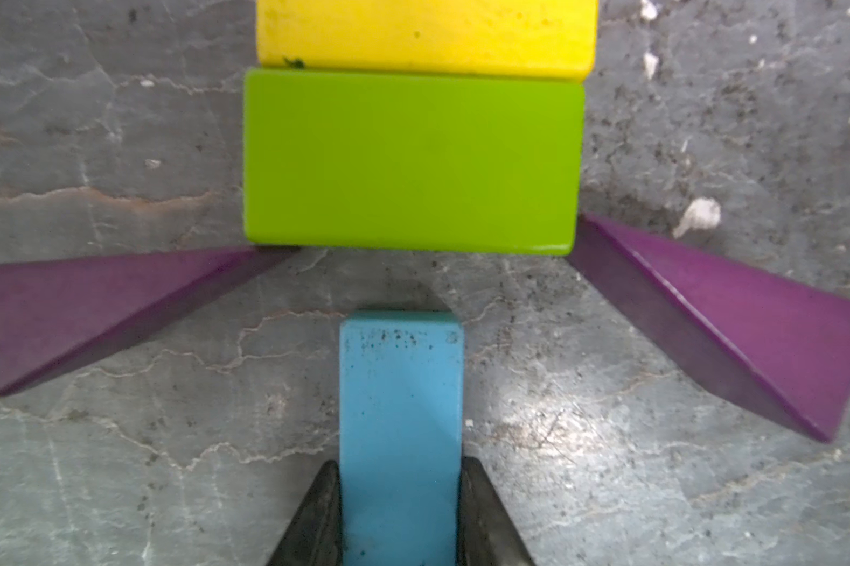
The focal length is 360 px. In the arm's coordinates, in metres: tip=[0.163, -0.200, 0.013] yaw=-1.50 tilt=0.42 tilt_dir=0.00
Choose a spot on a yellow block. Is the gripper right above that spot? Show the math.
Yellow block: pixel (453, 23)
Spot straight below the gripper: (401, 485)
Offset right in the image ≈ 0.010 m
Offset up in the image ≈ 0.094 m
Image right, in the arm's axes = (cos(yaw), sin(yaw)) = (cos(-1.50), sin(-1.50)) = (0.071, -0.997)
Image up, in the arm's axes = (-sin(yaw), cos(yaw)) = (0.997, 0.071)
Move = offset right × image right + offset up × image up = 0.010 × (0.071, -0.997) + 0.094 × (0.997, 0.071) = (0.094, -0.003) m
New position = tip + move = (0.163, -0.200) + (0.094, -0.003) = (0.257, -0.203) m
Length of the move = √(0.094² + (-0.003)²) = 0.094 m
Lined up (within 0.02 m)? 0.094 ≥ 0.02, so no
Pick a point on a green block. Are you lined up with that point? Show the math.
Green block: pixel (385, 160)
Spot straight below the gripper: (401, 485)
Offset right in the image ≈ -0.003 m
Offset up in the image ≈ 0.072 m
Image right, in the arm's axes = (cos(yaw), sin(yaw)) = (cos(-1.50), sin(-1.50)) = (0.071, -0.997)
Image up, in the arm's axes = (-sin(yaw), cos(yaw)) = (0.997, 0.071)
Move = offset right × image right + offset up × image up = -0.003 × (0.071, -0.997) + 0.072 × (0.997, 0.071) = (0.072, 0.008) m
New position = tip + move = (0.163, -0.200) + (0.072, 0.008) = (0.235, -0.192) m
Length of the move = √(0.072² + 0.008²) = 0.072 m
Lined up (within 0.02 m)? 0.072 ≥ 0.02, so no
